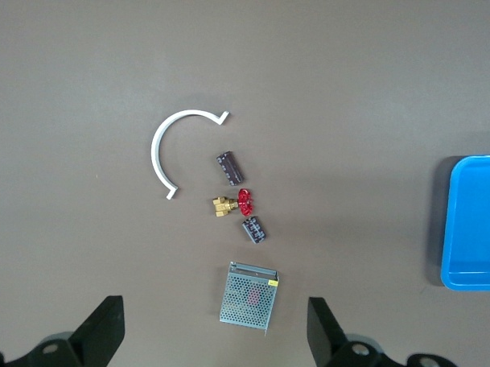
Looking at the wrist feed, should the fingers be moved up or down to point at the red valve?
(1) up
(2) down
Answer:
(1)
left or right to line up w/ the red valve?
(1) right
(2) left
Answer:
(1)
